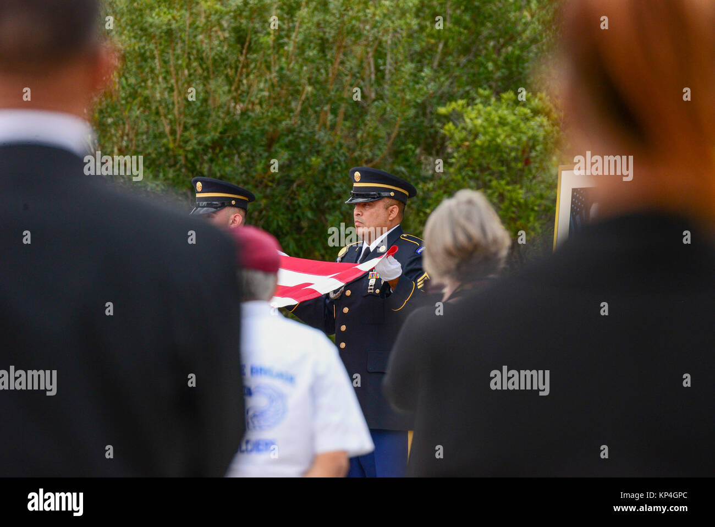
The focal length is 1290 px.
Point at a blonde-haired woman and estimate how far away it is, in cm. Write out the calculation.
Location: (464, 243)
Opposite edges: (452, 300), (472, 190)
Span in the image = sqrt((472 - 452)^2 + (300 - 190)^2) = 112 px
True span: about 34.3 cm
Distance = focal length * true span / span in the image = 1290 * 34.3 / 112 = 395.1 cm
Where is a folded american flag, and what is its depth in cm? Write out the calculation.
Location: (316, 278)
Opposite edges: (276, 290), (396, 251)
Span in the image = sqrt((396 - 276)^2 + (290 - 251)^2) = 126 px
True span: about 48.5 cm
Distance = focal length * true span / span in the image = 1290 * 48.5 / 126 = 496.5 cm
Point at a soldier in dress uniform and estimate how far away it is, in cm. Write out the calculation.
Location: (374, 310)
Opposite edges: (372, 476), (374, 169)
Span in the image = sqrt((374 - 372)^2 + (476 - 169)^2) = 307 px
True span: about 117.1 cm
Distance = focal length * true span / span in the image = 1290 * 117.1 / 307 = 492.0 cm
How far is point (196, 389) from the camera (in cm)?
229.2
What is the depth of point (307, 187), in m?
6.951
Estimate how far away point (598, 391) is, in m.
2.309
